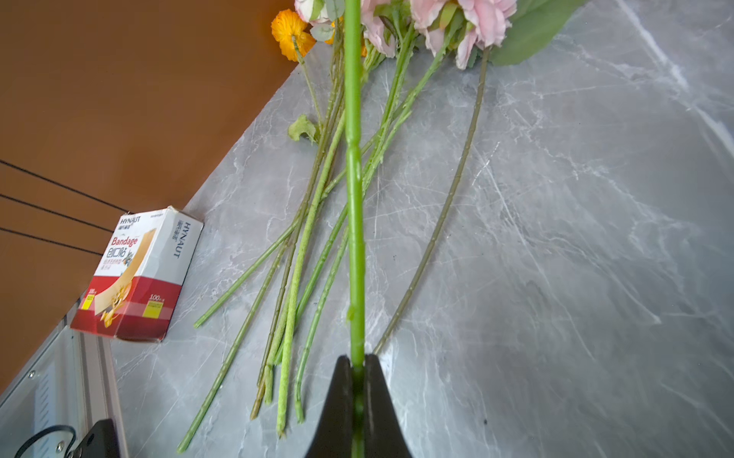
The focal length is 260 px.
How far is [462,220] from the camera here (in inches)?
7.69

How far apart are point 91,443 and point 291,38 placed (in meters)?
0.508

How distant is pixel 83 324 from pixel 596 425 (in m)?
0.441

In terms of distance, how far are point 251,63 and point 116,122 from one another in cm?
19.5

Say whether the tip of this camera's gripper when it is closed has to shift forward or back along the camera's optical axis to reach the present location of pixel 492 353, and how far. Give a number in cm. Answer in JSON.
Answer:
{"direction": "forward", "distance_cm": 6.3}

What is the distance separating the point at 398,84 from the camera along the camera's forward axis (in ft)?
0.763

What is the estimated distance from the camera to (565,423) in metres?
0.134

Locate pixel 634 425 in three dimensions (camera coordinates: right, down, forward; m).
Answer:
(0.133, 0.092, 0.124)

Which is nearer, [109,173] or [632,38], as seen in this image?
[632,38]

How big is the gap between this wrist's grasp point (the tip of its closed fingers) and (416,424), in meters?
0.101

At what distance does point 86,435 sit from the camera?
0.864 feet

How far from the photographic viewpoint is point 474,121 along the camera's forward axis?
0.217 m

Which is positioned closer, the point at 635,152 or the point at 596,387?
the point at 596,387

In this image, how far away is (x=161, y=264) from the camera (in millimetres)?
282

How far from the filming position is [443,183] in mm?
214

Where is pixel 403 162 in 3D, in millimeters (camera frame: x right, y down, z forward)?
(42, -51, 238)

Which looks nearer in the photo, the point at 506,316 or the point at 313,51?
the point at 506,316

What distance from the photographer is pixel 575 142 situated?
183 mm

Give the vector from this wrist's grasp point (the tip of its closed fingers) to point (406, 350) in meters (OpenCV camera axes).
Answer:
(0.035, 0.033, 0.083)

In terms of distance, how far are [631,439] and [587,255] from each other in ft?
0.279

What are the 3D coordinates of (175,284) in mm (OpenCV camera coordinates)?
(-207, 68, 293)

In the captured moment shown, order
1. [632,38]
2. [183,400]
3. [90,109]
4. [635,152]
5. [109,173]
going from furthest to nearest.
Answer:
1. [109,173]
2. [90,109]
3. [183,400]
4. [632,38]
5. [635,152]

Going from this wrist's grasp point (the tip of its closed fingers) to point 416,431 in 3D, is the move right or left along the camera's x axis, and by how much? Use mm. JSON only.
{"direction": "right", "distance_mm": 37}

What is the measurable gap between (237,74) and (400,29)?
26.3cm

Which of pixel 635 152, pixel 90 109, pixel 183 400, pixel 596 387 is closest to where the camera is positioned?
pixel 596 387

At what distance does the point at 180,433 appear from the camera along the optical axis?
0.227 meters

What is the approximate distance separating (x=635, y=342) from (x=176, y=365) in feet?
1.179
